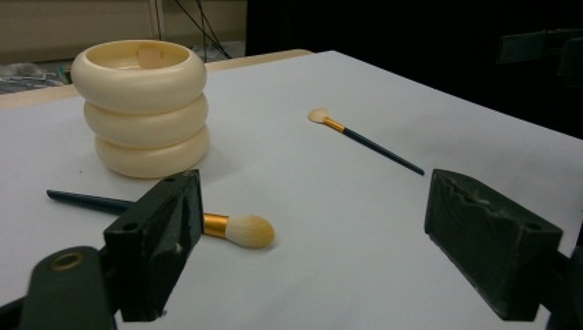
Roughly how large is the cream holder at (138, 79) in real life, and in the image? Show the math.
Real size ≈ 13.0 cm
Edge pixels: (137, 39), (143, 178)
Size in pixels = √((143 − 137)² + (178 − 39)²) = 139 px
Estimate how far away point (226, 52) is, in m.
1.666
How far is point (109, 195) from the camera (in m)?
0.243
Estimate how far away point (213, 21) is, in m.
1.604
